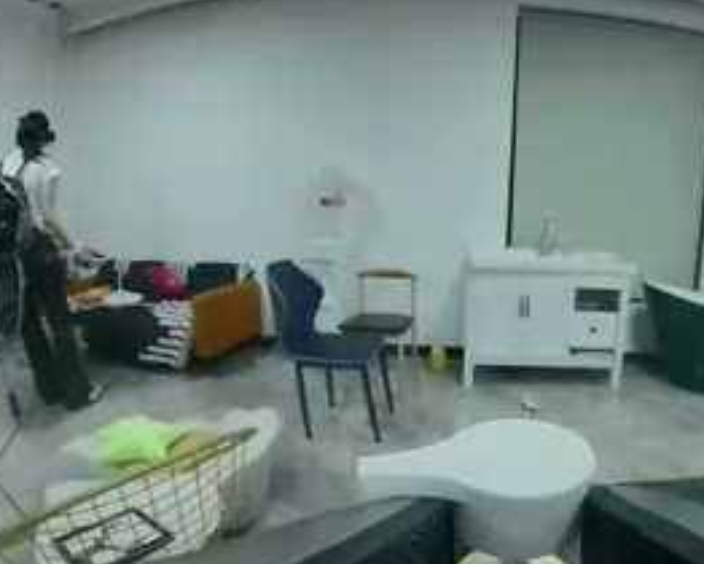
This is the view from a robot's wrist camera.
Question: Tell me how far into the scene the spot at (385, 261) sits, measured from the camera. (Unit: m) Reply in plain English.
Answer: The depth is 2.97m.

Question: Tell me how far into the scene the spot at (691, 342) sits, measured from the camera. (Unit: m) Reply in plain English.
Answer: The depth is 1.85m.

Question: Tell me how far into the scene the spot at (141, 194) sits, measured from the camera. (Unit: m) Reply in plain English.
Answer: The depth is 3.52m.

Question: Tell me how far into the scene the spot at (189, 157) sits, measured from the camera. (Unit: m) Reply in plain English.
Answer: The depth is 3.34m.

Question: Tell me how far into the scene the spot at (659, 436) sits, measured from the camera. (Unit: m) Reply in plain English.
Answer: The depth is 1.55m.

Question: Tell me how far into the scene the spot at (433, 141) sits, measured from the camera. (Unit: m) Reply in plain English.
Answer: The depth is 2.77m.

